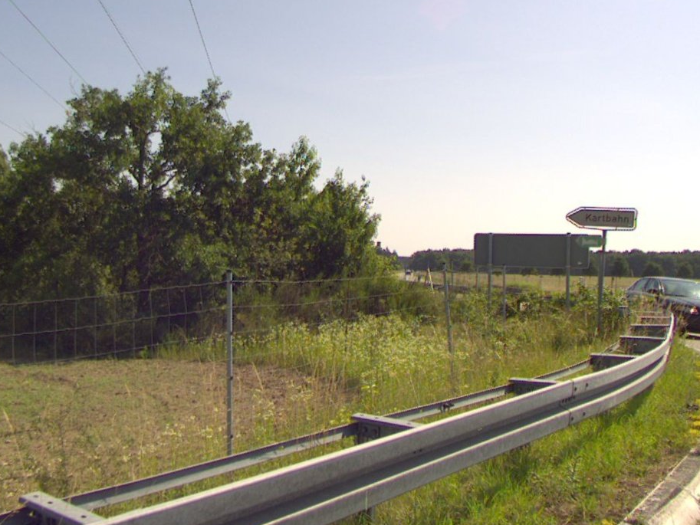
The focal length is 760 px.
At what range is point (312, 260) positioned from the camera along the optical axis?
83.8 ft

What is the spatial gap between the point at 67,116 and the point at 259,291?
764 cm

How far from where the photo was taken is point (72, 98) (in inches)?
828

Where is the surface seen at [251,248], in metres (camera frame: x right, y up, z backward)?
(-2.88, 0.40, -22.09)

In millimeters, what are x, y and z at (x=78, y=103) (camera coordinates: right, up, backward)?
(-7699, 4382, -20695)

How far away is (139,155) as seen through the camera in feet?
69.6

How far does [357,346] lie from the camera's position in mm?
16514

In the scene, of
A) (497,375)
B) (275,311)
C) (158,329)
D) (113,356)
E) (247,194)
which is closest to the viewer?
(497,375)

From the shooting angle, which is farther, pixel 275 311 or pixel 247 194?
pixel 247 194

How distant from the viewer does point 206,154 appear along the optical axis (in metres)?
19.4

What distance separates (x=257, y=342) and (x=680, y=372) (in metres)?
10.1

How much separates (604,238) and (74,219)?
14.5 metres

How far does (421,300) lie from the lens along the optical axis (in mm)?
21211

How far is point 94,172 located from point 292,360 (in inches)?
294

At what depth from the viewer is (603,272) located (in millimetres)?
16603

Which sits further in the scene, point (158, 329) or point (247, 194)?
point (247, 194)

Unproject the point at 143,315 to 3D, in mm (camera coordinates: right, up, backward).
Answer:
(-5544, -1375, -19926)

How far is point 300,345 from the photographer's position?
1738 cm

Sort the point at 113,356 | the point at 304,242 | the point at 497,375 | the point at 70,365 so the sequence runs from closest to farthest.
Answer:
the point at 497,375 < the point at 70,365 < the point at 113,356 < the point at 304,242

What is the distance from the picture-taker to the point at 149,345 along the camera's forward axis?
62.4 ft

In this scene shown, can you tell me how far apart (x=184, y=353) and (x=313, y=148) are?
9919mm

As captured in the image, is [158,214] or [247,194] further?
[247,194]

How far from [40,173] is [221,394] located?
994 centimetres
